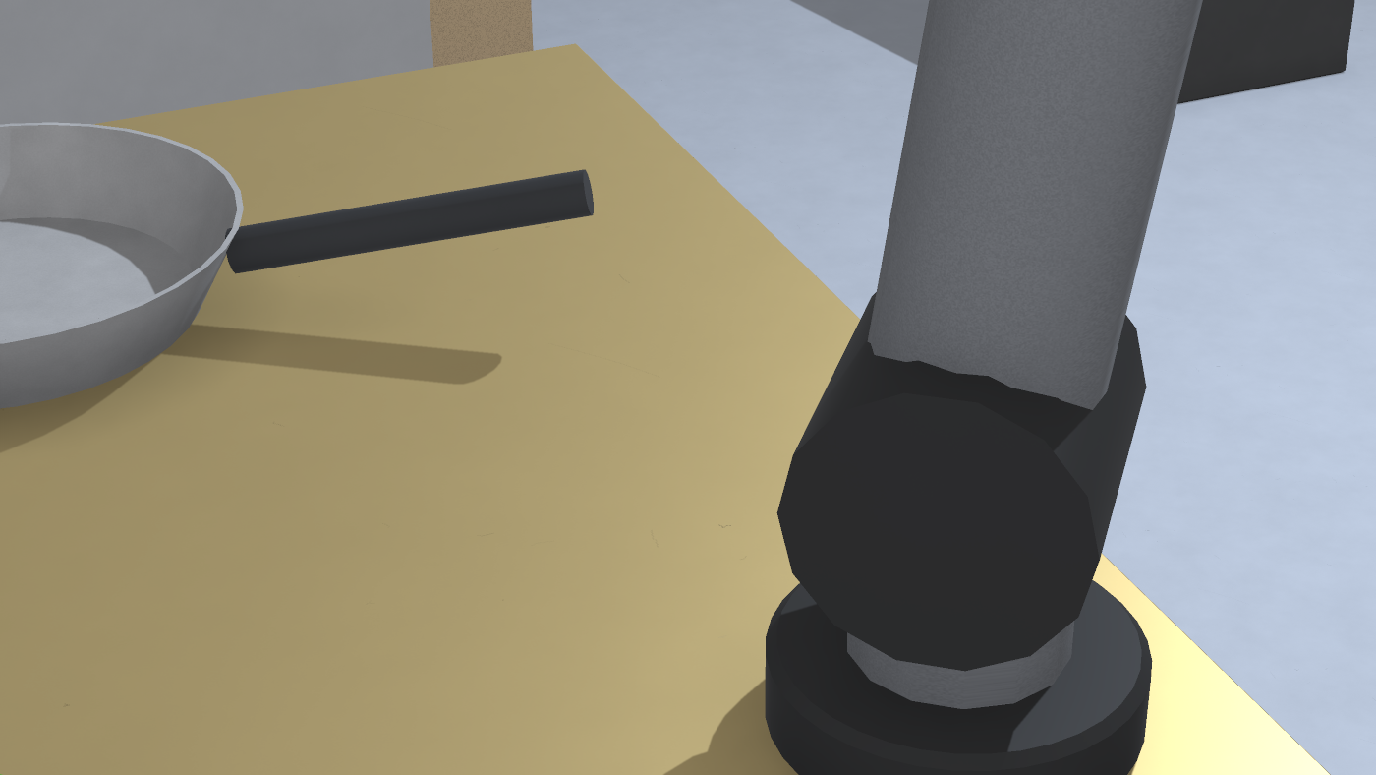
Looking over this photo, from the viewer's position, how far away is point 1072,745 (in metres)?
0.823

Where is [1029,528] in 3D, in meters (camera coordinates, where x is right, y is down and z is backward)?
(0.109, 0.045, -0.773)

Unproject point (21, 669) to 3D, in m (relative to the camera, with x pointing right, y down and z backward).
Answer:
(-0.252, 0.106, -0.920)

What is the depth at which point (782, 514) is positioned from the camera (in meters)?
0.798

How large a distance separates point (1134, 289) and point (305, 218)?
1686 mm

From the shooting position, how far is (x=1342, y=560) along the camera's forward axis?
2.223 meters

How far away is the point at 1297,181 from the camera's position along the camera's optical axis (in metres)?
2.920

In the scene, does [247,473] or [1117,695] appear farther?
[247,473]

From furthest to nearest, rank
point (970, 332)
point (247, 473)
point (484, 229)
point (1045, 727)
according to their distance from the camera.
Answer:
point (484, 229), point (247, 473), point (1045, 727), point (970, 332)

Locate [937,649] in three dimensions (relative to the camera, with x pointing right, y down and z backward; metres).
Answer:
(0.083, 0.087, -0.807)

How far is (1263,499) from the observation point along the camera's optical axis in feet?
7.588

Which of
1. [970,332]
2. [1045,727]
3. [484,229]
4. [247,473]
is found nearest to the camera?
[970,332]

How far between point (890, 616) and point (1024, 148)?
0.169 meters

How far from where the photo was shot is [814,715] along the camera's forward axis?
0.838m

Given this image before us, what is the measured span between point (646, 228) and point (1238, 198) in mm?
1780

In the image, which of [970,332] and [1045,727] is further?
[1045,727]

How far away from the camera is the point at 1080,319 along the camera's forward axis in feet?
2.503

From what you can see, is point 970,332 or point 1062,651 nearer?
point 970,332

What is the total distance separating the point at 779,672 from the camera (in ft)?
2.818

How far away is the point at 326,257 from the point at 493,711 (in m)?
0.319

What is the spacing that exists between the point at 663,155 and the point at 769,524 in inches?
14.41

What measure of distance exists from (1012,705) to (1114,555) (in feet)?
4.667

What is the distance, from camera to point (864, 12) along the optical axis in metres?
3.407
